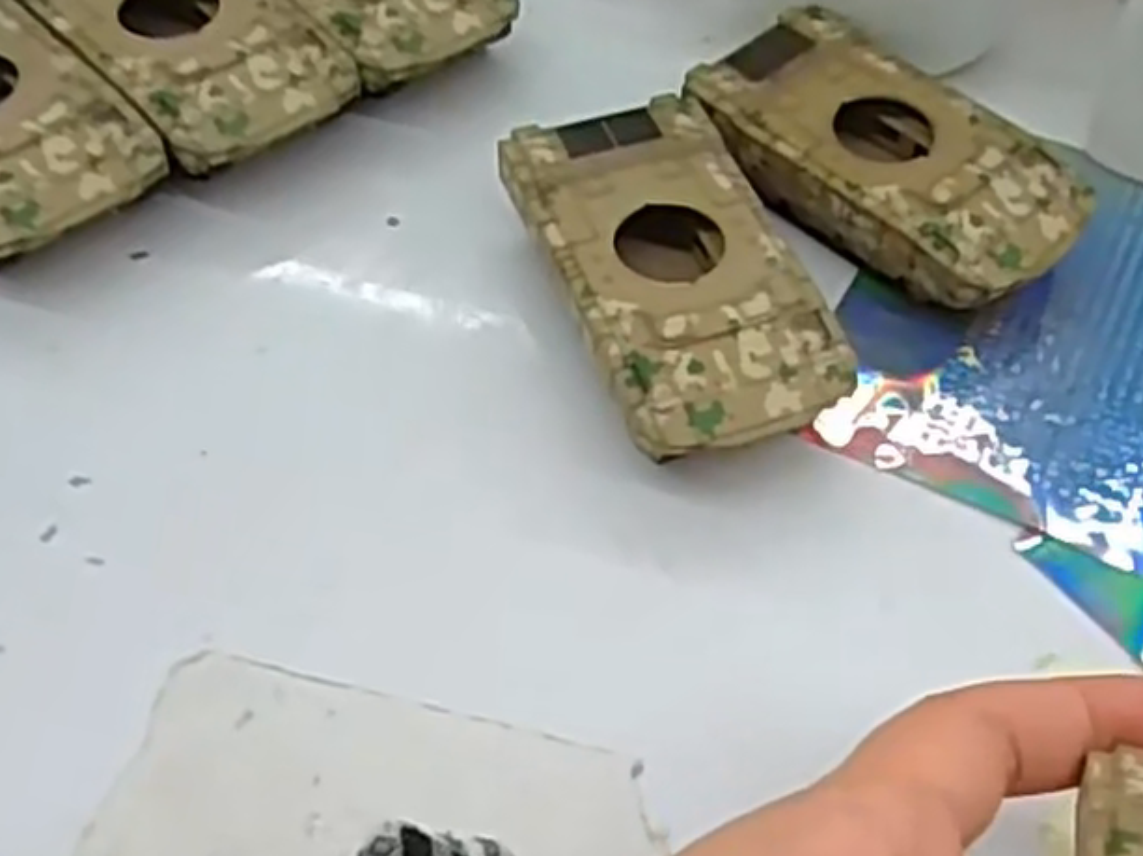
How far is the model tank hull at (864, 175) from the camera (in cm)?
32.7
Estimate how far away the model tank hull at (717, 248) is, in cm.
29.9
